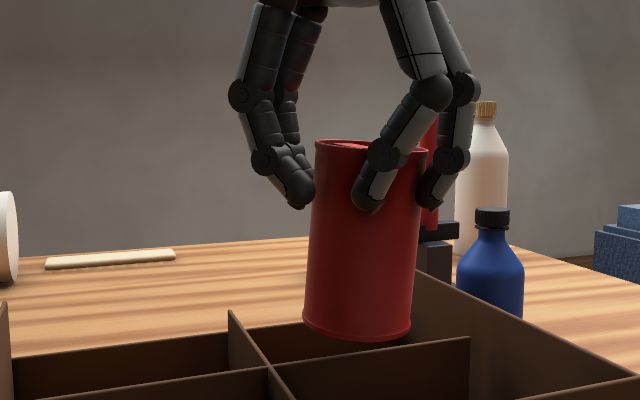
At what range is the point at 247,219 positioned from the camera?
3.267 m

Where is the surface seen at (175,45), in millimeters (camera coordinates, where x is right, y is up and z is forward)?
(-714, 764, 3023)

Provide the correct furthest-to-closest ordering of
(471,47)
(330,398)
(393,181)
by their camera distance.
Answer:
(471,47) → (330,398) → (393,181)

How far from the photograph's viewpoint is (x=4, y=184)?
2.836 m

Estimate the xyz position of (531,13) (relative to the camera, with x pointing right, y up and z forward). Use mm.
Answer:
(1289, 1136, 3727)

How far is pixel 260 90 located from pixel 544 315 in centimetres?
44.4

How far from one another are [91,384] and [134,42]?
2775 millimetres

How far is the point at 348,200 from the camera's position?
308 millimetres

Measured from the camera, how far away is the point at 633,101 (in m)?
4.100

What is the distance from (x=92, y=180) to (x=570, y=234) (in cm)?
299.0

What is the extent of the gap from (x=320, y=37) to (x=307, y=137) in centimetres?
53.8

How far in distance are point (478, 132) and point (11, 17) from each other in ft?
8.544

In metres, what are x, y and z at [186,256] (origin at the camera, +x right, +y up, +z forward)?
(-0.192, -0.081, 0.881)

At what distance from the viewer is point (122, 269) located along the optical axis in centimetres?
80.7

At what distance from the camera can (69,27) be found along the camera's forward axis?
9.340ft

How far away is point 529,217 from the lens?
154.37 inches

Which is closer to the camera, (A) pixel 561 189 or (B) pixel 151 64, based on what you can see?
(B) pixel 151 64

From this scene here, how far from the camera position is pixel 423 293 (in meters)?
0.476

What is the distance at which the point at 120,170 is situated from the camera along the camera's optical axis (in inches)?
118.43

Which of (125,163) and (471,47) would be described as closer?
(125,163)

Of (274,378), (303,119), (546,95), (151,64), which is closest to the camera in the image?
(274,378)

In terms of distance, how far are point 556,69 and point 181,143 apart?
237.4 centimetres

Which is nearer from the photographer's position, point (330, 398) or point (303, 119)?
point (330, 398)
